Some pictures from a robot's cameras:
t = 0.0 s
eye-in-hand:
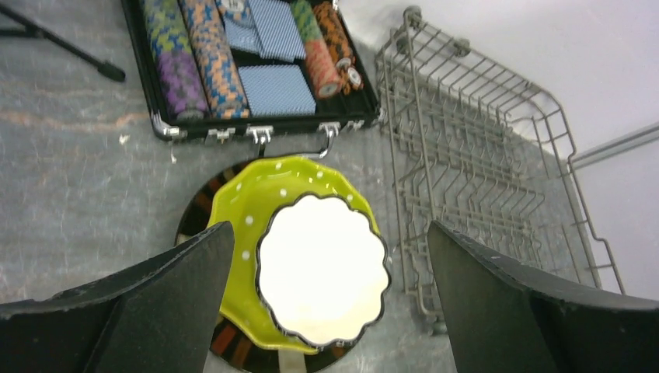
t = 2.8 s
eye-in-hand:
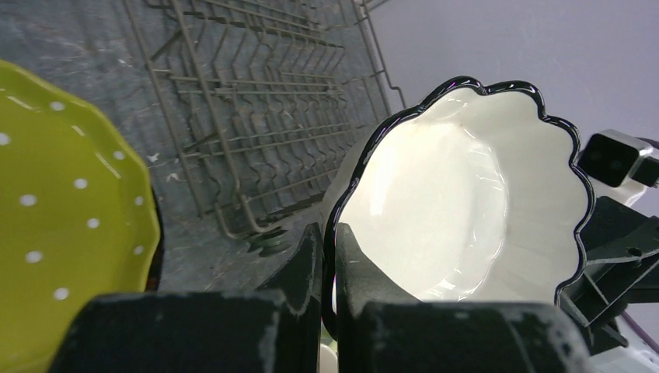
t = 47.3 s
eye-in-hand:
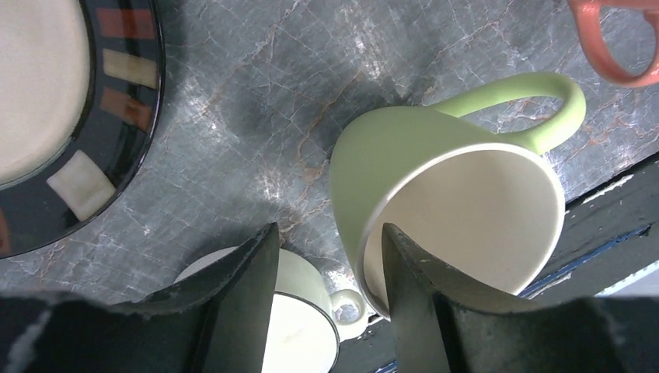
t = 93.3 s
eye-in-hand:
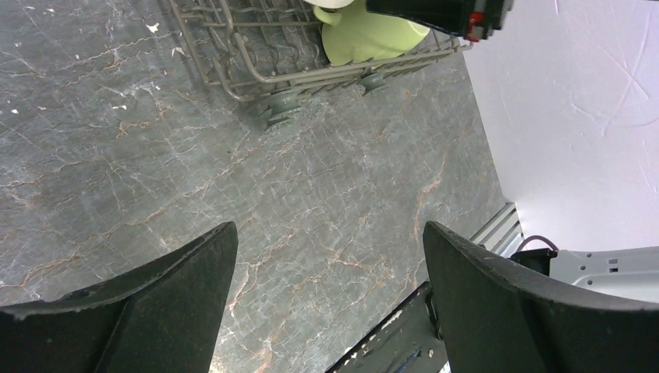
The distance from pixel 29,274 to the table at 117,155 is 0.091 m.
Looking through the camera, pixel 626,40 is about 0.547 m away.
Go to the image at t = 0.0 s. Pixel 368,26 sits 0.579 m from the camera.
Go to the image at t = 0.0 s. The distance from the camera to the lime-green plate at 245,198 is 0.334 m.
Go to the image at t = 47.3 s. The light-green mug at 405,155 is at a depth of 0.112 m.
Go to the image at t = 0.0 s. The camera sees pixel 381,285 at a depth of 0.332 m.
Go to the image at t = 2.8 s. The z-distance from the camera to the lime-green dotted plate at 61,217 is 0.218 m.
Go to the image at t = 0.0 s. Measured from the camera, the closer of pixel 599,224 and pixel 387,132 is pixel 387,132.
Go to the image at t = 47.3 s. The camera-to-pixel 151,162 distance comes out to 0.187 m.
